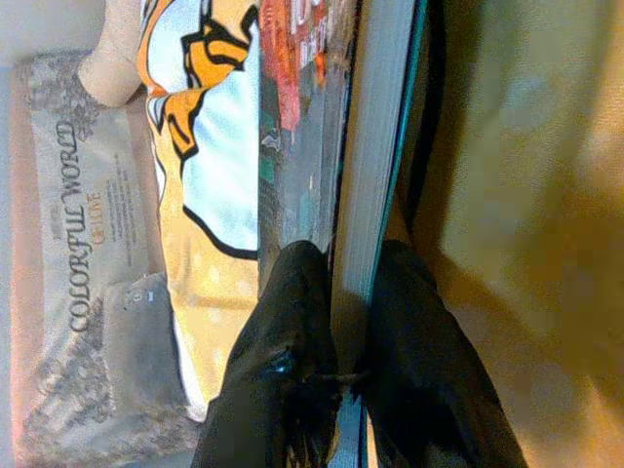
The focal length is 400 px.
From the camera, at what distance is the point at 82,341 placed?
663 millimetres

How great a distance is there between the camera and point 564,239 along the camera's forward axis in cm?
8.5

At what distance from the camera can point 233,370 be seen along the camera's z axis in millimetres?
65

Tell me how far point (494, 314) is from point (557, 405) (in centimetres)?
2.3

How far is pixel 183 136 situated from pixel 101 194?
0.629 m

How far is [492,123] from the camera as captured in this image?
0.306 ft

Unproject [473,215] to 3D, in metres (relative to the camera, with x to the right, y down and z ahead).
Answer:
(0.040, -0.004, 0.099)

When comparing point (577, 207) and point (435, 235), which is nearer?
point (577, 207)

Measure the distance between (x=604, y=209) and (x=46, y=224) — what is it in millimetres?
851

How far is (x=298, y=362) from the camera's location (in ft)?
0.198

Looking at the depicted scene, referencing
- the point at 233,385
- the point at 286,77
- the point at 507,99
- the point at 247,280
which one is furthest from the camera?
the point at 247,280

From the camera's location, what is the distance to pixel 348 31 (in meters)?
0.066

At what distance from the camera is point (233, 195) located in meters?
0.206

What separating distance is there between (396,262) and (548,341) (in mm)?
44

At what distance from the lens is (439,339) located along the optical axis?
64mm

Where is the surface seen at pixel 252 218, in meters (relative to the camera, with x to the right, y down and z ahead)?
(-0.031, -0.006, 0.198)

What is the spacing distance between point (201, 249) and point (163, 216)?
0.058m

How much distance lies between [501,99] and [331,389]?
0.074 meters

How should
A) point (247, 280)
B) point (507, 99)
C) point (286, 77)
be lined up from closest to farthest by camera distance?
point (507, 99), point (286, 77), point (247, 280)

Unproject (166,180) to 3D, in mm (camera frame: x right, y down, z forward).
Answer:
(-99, -34, 263)

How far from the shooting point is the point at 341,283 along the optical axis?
0.241 ft

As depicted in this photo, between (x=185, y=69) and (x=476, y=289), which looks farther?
(x=185, y=69)
